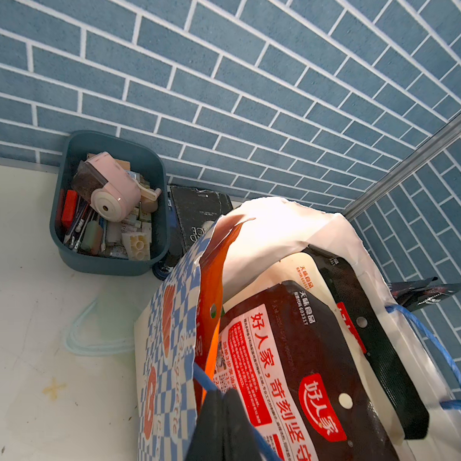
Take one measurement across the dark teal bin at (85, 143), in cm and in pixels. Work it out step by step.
True span ~ 24.0 cm
Edge pixels: (104, 274), (121, 139)
Span in the image = sqrt((121 - 104)**2 + (274 - 139)**2) = 136 px
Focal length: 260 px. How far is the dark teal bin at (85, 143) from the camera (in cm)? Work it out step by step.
Depth = focal length * true span / span in the image = 260 * 24.0 / 136 = 45.9 cm
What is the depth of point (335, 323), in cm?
23.1
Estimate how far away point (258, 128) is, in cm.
52.9
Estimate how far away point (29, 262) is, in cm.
37.1
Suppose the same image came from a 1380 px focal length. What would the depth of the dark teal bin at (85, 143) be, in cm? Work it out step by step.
Depth = focal length * true span / span in the image = 1380 * 24.0 / 136 = 243.5 cm
